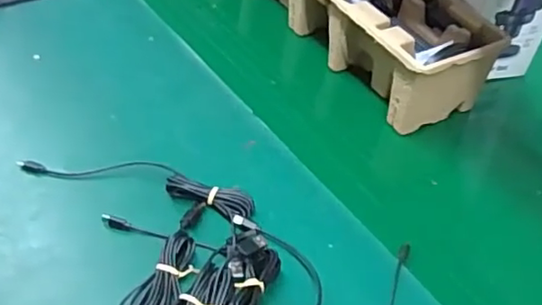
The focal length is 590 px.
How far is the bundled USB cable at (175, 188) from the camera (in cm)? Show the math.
Edge pixels: (22, 161), (254, 216)
Real size ≈ 23.9 cm
Apparent size = √((254 − 22)² + (216 − 161)²) = 238 px
Depth = focal length × real size ÷ apparent size = 590 × 23.9 ÷ 238 = 59.2 cm
